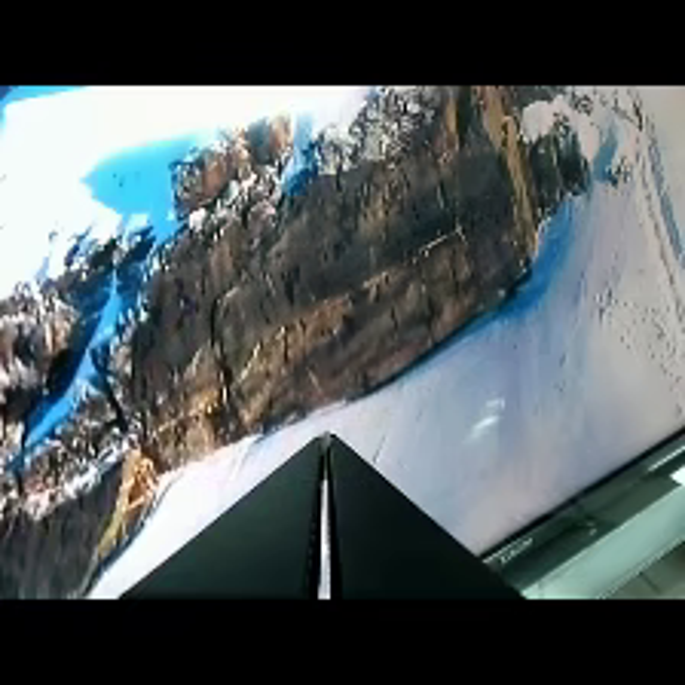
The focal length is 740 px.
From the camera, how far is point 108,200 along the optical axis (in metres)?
0.350

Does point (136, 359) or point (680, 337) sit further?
point (680, 337)

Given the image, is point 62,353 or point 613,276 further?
point 613,276

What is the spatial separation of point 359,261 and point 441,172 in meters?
0.079

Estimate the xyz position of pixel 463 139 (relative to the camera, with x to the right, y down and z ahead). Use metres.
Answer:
(0.087, -0.130, 0.445)

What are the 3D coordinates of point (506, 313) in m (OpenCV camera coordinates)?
(0.120, -0.026, 0.473)

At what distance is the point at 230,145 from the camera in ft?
1.232

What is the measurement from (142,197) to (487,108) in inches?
8.89

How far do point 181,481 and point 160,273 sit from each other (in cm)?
10.7

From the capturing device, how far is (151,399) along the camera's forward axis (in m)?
0.366

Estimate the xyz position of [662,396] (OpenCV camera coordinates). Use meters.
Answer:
(0.259, 0.031, 0.554)

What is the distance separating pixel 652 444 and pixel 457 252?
0.238 meters

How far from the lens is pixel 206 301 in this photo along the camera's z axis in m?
0.373

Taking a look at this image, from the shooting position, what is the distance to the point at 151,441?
369 millimetres

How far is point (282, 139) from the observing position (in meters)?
0.388

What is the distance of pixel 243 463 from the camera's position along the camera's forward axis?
39.3 cm

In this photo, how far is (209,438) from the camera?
38.2 cm

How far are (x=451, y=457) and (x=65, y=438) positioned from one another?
23.5cm

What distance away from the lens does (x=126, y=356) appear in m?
0.358

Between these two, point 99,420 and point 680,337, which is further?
point 680,337
